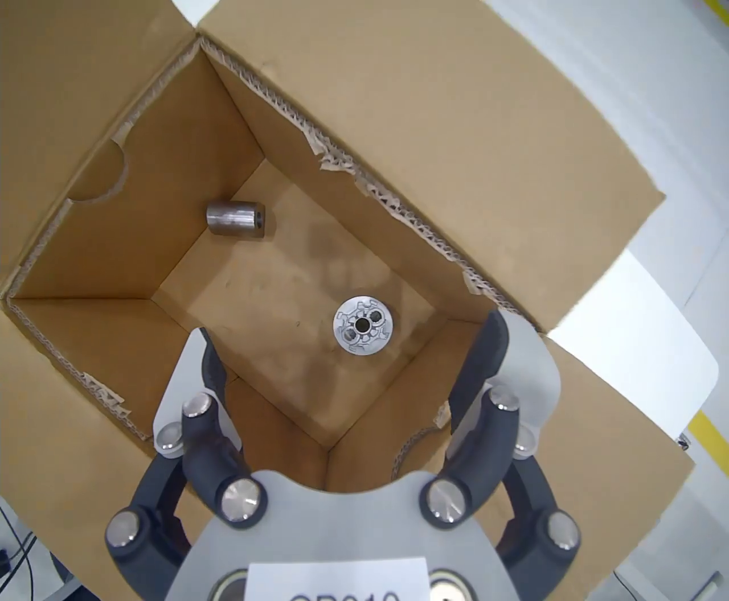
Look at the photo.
the flat metal disc near (365,325) camera distance:
31 centimeters
depth to point (207,213):
29 centimeters
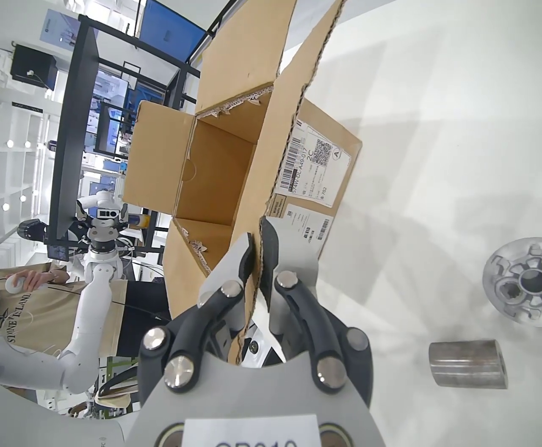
the box near (211,160) camera distance:
47 centimeters
depth to the cylinder near (467,363):
15 centimeters
